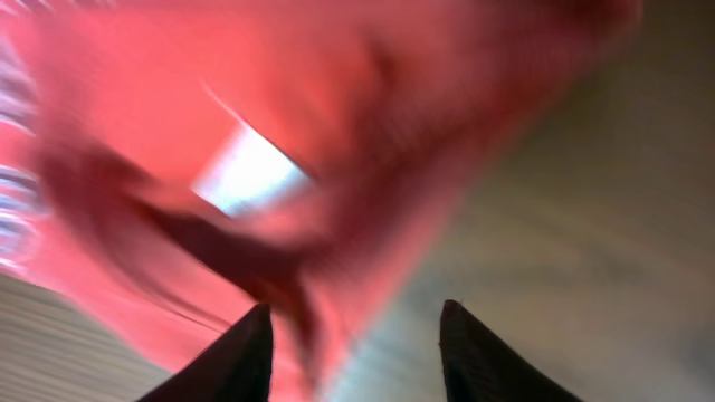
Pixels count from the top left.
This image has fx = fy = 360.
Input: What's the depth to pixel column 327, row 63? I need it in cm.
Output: 15.4cm or so.
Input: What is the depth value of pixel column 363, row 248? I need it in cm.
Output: About 17.3cm.
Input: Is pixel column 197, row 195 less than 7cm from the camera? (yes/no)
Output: no
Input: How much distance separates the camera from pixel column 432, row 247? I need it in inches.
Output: 6.8in or so.
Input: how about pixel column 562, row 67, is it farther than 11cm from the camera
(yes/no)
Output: yes
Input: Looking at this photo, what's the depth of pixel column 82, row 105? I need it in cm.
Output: Looks like 16.2cm.
